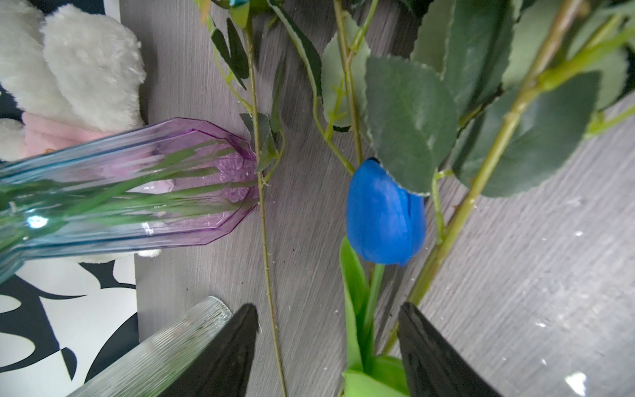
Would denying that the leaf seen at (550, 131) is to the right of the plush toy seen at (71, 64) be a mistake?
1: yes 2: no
1: yes
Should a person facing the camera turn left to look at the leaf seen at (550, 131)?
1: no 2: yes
2: yes
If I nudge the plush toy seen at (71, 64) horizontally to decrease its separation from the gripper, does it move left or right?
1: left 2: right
2: right
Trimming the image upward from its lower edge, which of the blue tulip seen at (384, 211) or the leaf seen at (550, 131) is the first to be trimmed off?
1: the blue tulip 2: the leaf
1: the blue tulip
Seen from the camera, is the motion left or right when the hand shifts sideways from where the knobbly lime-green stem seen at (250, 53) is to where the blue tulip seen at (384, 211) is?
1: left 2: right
2: right
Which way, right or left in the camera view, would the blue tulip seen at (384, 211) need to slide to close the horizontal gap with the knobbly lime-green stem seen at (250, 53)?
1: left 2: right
1: left
